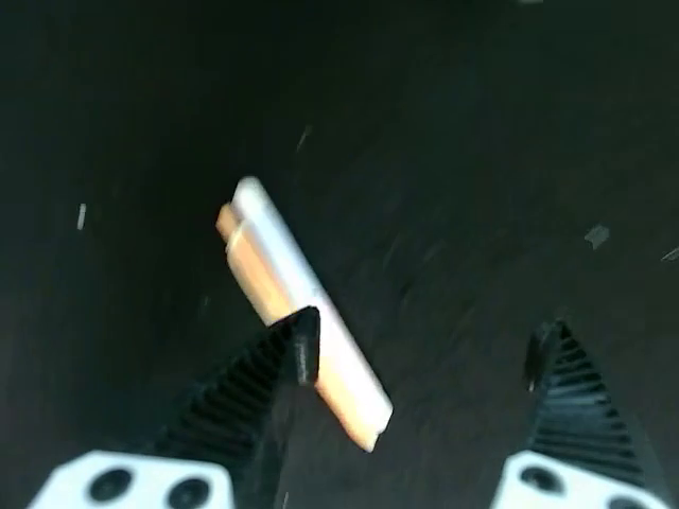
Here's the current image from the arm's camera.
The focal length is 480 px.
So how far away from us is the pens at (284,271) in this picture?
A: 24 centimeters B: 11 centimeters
A
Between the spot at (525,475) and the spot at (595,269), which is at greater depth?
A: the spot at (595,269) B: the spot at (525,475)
A
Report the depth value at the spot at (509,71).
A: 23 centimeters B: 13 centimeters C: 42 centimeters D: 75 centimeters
A
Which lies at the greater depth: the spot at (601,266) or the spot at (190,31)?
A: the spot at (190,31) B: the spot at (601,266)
B
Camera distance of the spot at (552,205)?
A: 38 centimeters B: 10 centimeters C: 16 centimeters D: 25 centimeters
D
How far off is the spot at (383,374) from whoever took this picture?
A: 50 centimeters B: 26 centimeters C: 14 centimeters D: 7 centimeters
B
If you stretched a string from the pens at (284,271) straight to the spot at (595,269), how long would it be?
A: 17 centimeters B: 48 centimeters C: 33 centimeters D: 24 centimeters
A
